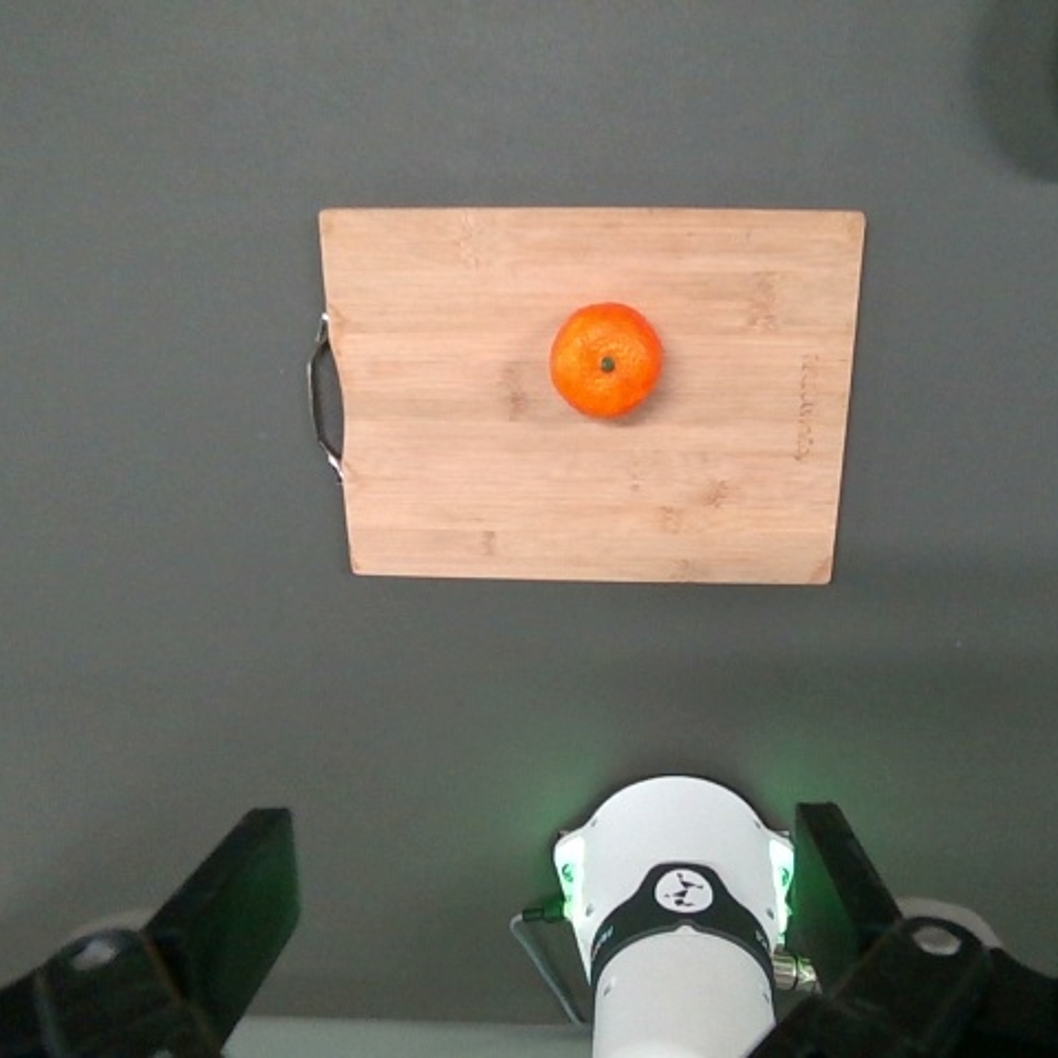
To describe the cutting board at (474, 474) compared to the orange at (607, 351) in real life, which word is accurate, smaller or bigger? bigger
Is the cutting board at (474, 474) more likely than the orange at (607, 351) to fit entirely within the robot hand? no
